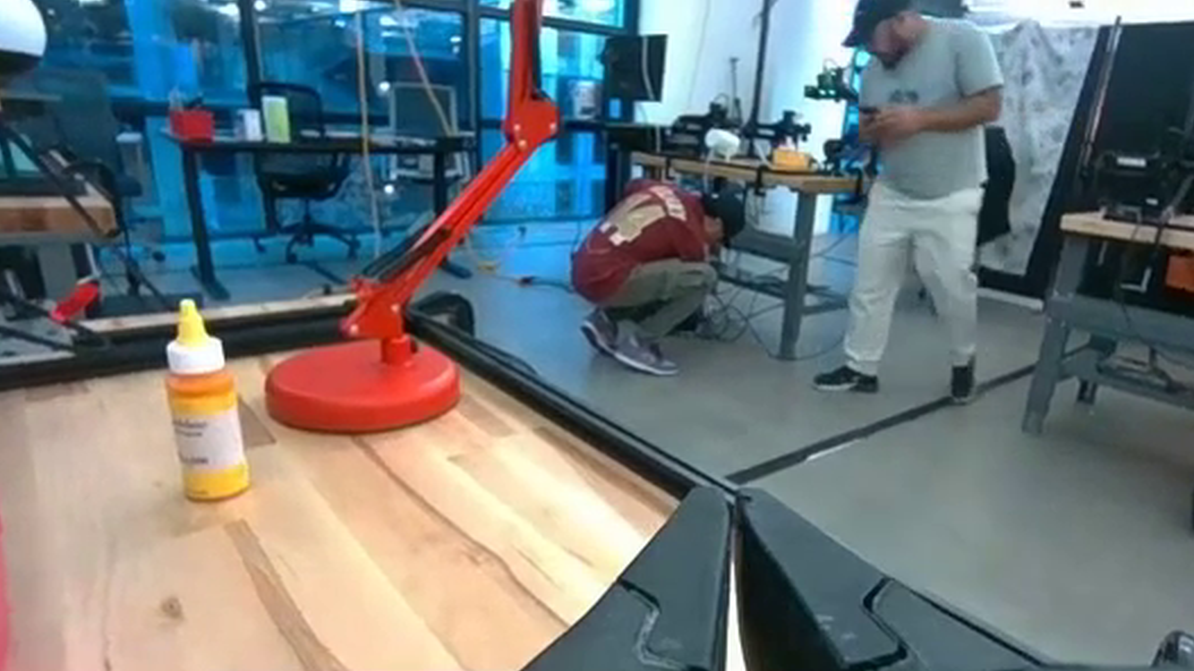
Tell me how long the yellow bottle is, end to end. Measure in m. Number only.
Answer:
0.118
